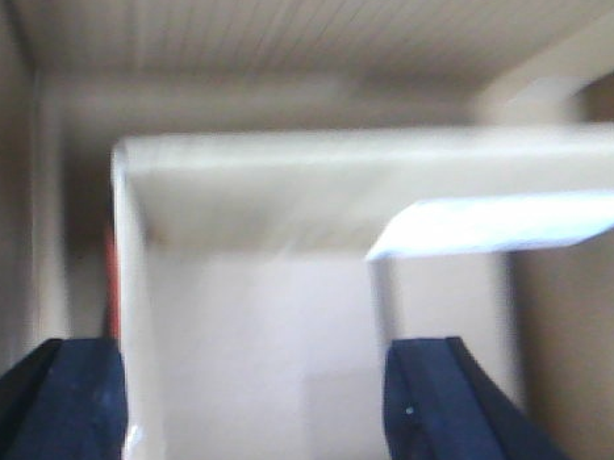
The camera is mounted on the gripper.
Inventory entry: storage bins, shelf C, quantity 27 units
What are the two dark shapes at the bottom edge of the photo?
The gripper's fingers
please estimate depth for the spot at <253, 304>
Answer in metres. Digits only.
0.308
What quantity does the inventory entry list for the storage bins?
The entry lists 27 units of storage bins.
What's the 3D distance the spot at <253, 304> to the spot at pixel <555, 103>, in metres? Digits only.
0.193
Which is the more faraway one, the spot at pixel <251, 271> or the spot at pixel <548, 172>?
spot at pixel <251, 271>
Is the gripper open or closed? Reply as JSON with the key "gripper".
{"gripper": "open"}
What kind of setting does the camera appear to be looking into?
It is looking into a pale, box-like space with straight walls, seen out of focus.
